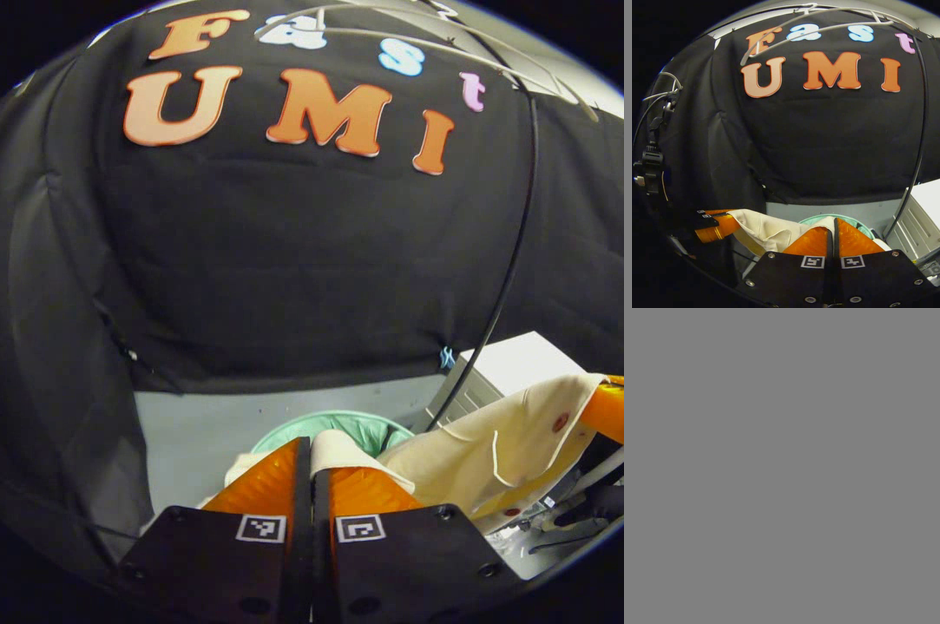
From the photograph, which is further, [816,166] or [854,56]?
[816,166]

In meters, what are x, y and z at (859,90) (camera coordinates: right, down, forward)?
(0.398, -0.437, 0.640)

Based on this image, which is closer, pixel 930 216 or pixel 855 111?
pixel 930 216

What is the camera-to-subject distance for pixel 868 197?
0.929 metres

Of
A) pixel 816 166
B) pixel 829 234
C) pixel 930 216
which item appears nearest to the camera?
pixel 829 234

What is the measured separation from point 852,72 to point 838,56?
14.9cm

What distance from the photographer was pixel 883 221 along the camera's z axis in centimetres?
70.8

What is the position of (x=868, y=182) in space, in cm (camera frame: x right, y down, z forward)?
(61.0, 25.0, 87.1)

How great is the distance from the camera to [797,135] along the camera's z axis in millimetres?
876

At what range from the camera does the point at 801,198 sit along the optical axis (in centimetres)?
112.9

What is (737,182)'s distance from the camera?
38.19 inches

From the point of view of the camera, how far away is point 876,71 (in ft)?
1.809

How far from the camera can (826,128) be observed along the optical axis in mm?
797

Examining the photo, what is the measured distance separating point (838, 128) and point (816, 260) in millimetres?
814

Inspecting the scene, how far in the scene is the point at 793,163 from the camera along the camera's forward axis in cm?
98.0

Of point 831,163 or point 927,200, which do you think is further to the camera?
point 831,163

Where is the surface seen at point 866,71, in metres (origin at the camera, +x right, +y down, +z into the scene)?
(0.419, -0.580, 0.574)

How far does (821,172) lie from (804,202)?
38.0cm

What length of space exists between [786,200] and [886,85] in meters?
1.279

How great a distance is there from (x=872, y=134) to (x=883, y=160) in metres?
0.240

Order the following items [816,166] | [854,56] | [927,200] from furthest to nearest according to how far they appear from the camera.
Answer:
[816,166] > [854,56] > [927,200]

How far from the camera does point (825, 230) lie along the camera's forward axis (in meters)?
0.112

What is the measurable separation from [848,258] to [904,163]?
1046mm
